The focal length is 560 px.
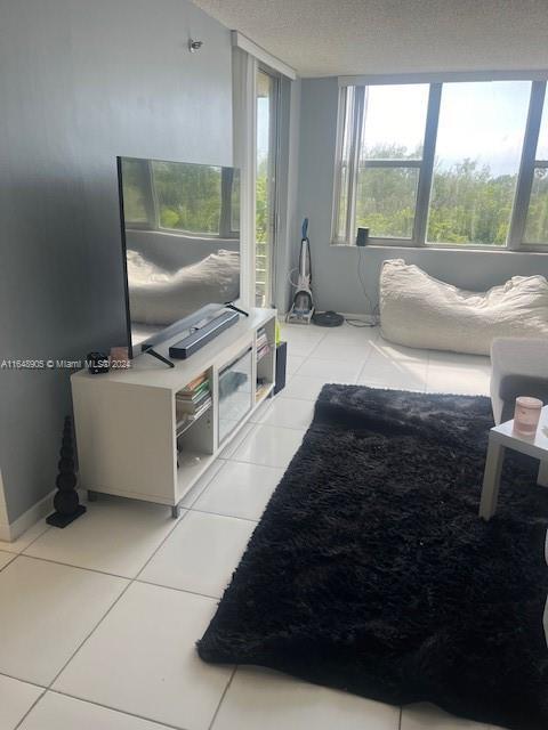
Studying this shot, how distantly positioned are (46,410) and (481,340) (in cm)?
318

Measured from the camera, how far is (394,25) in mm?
3287

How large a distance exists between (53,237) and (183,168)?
645mm

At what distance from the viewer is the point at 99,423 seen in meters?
2.09

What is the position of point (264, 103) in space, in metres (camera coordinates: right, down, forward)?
(-0.08, -2.09, 4.46)

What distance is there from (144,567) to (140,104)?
1.93m

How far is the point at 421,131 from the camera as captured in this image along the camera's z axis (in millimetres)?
4797

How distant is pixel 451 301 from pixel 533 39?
180 centimetres

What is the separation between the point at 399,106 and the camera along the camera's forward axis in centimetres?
480

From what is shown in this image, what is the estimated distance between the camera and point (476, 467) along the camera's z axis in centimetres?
251

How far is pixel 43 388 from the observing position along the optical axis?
2.07 meters

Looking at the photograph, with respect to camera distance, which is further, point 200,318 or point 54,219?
point 200,318

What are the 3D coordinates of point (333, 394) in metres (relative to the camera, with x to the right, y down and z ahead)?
(0.36, 0.17, 3.32)

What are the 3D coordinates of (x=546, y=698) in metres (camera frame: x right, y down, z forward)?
(0.67, 0.83, 1.38)

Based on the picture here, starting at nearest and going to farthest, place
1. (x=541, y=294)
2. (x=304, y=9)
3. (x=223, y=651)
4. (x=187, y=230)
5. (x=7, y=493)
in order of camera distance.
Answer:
(x=223, y=651)
(x=7, y=493)
(x=187, y=230)
(x=304, y=9)
(x=541, y=294)

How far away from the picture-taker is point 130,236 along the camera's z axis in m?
2.01

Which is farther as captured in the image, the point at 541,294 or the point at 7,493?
the point at 541,294

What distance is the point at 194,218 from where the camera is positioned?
2502mm

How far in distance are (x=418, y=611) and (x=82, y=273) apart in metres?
1.70

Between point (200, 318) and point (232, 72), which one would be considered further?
point (232, 72)

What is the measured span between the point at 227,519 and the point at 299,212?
3742mm

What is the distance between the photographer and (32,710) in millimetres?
1373

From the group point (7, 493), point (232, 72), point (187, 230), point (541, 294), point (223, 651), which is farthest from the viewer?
point (541, 294)
